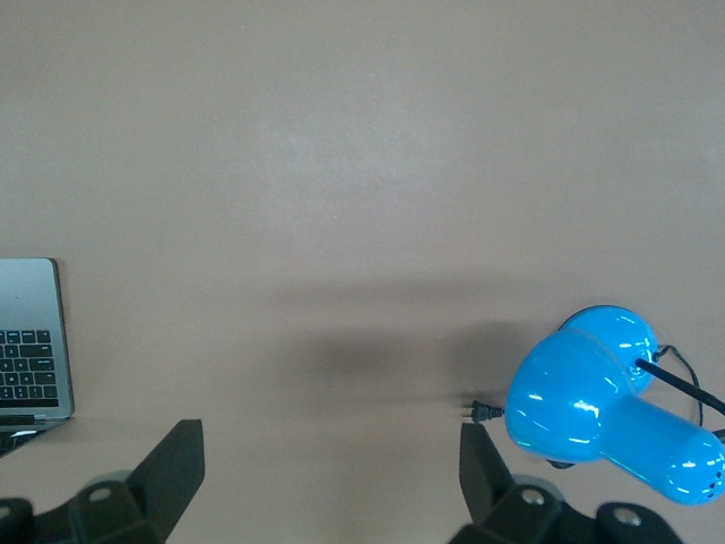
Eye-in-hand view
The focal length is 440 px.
1. i need the depth for the surface at (665, 99)
Estimated at 53.0 centimeters.
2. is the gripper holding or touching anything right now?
it doesn't look like it's holding anything, the space between its fingers is empty.
3. For this image, determine the depth of the surface at (104, 239).
It's roughly 54.7 centimeters from the lens.
4. Depth of the laptop located at (30, 340) from the viewer?
That's 55.4 centimeters.
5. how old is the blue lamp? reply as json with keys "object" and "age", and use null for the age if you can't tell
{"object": "blue lamp", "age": null}
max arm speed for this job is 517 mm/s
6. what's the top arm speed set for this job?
517 mm/s
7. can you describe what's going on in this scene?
a plain beige-grey surface takes up most of the view, with part of a silver laptop with black keys at the left edge. on the right there's a shiny blue lamp with a black cord and plug. two dark gripper fingers poke in from the bottom.
